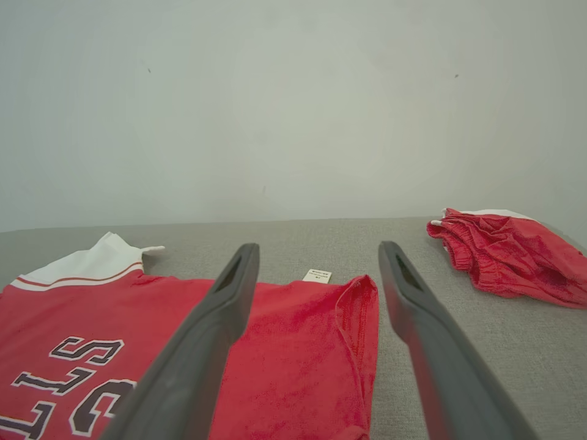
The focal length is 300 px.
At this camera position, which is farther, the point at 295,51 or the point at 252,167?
the point at 252,167

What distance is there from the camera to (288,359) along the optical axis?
24.3 centimetres

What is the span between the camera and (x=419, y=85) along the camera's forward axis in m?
0.526

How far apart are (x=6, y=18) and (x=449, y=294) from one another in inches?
35.06

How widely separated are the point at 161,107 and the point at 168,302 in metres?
0.450

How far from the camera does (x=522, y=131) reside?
0.527m

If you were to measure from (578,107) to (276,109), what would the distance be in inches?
22.26

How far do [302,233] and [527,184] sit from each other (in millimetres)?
490

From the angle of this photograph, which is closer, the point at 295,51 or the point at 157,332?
the point at 157,332

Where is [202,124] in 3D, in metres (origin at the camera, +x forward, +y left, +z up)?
(0.621, 0.179, 0.189)

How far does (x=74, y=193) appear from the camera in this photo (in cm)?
73.9

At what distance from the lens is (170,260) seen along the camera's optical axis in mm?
403

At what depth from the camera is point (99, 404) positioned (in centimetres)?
23.2

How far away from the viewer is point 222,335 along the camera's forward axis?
7.6cm

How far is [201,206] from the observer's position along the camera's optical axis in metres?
0.704

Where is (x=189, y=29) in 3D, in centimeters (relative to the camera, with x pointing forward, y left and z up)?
(55.0, 18.3, 33.9)

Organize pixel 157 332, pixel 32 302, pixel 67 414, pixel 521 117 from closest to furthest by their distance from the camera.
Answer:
pixel 67 414 → pixel 157 332 → pixel 32 302 → pixel 521 117

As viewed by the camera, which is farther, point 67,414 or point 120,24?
point 120,24

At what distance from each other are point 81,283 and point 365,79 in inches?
20.63

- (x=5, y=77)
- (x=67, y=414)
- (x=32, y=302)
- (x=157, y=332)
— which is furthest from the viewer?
(x=5, y=77)

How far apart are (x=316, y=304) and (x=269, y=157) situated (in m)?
0.411

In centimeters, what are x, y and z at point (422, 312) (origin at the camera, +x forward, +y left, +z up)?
(7.5, -3.3, -2.4)

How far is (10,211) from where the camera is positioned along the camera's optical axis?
794 mm
